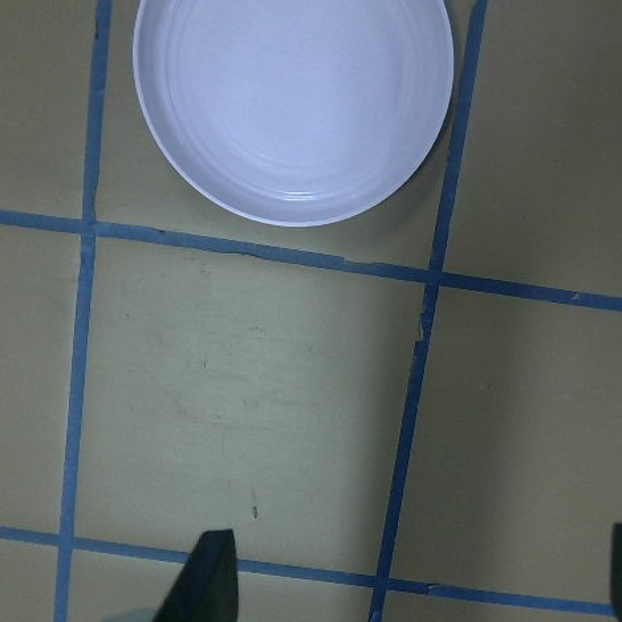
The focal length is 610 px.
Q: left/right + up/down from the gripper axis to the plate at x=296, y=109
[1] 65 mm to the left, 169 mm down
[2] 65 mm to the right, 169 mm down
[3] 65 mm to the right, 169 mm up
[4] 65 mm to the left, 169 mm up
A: 4
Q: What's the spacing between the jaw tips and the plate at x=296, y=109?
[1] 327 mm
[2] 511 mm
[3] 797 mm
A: 1
